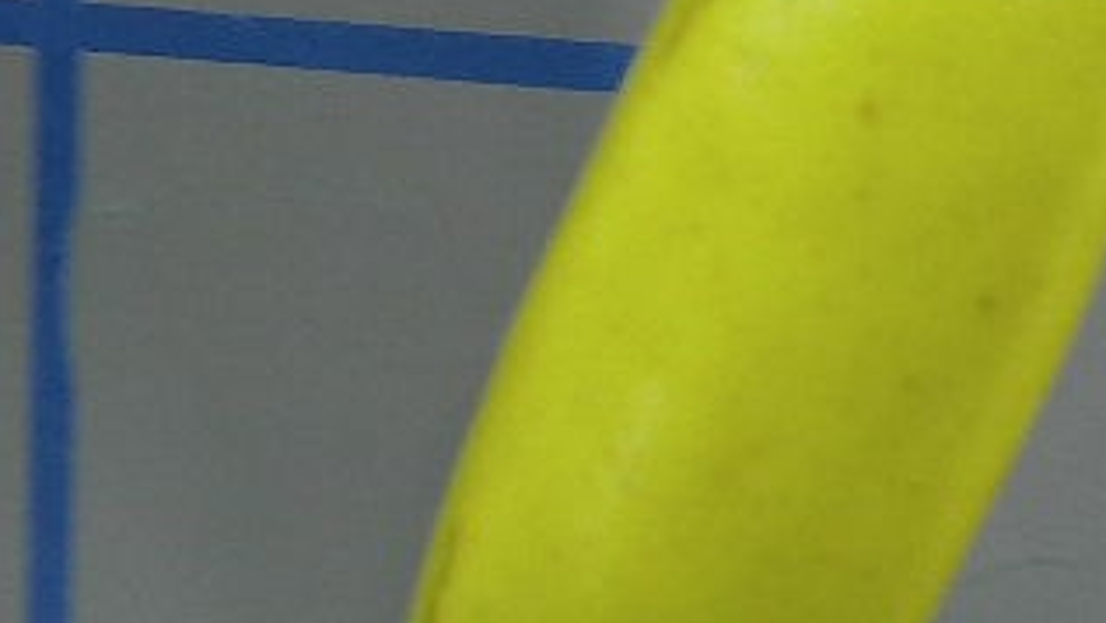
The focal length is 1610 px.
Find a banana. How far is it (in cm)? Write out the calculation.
Pixel: (820, 274)
Edges: (543, 256), (1017, 449)
Size in the image = sqrt((1017 - 543)**2 + (449 - 256)**2) = 512 px
True size ~ 3.5 cm
Depth = focal length * true size / size in the image = 1610 * 3.5 / 512 = 11.0 cm
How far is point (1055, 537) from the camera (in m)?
0.332
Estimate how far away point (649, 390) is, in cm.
10.7
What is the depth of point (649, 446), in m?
0.106
